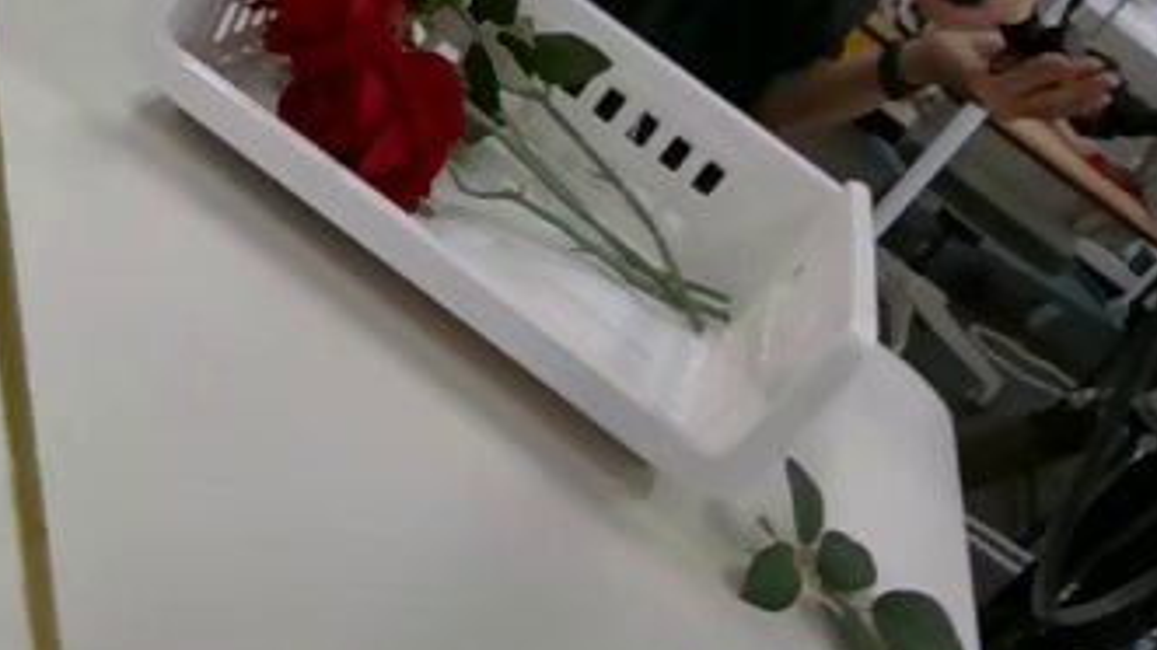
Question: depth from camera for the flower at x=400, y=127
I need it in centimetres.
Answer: 64.7 cm

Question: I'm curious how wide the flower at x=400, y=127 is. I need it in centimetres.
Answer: 7.4 cm

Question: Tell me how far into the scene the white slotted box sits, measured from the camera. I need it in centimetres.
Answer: 82.0 cm

